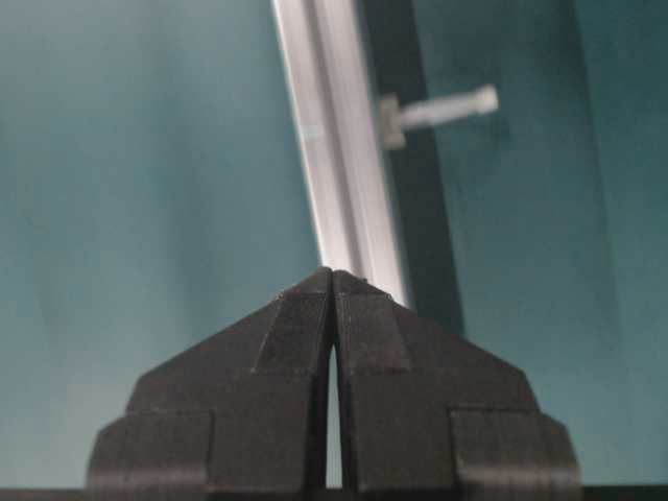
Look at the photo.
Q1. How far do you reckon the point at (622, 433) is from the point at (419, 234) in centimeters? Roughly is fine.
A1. About 13 centimeters apart.

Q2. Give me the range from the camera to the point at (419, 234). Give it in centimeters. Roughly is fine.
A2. 31 centimeters from the camera.

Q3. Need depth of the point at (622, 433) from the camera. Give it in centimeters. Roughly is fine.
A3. It's about 31 centimeters away.

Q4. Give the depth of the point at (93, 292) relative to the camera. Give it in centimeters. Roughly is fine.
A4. Maybe 34 centimeters.

